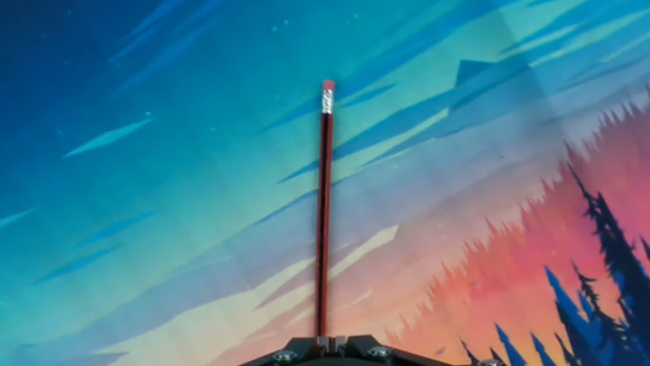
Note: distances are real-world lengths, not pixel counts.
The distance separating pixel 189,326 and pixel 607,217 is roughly 10.9 in.
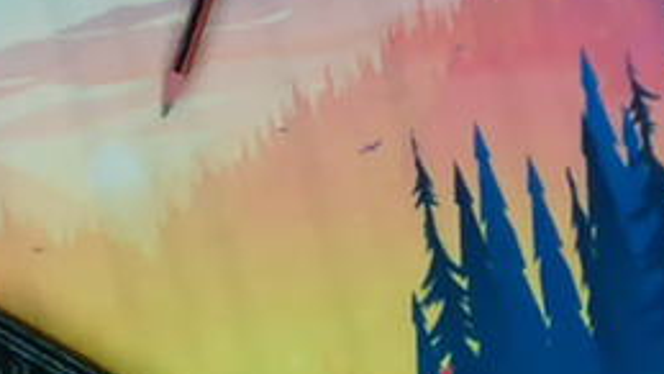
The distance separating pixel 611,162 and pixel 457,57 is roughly 2.7 in.
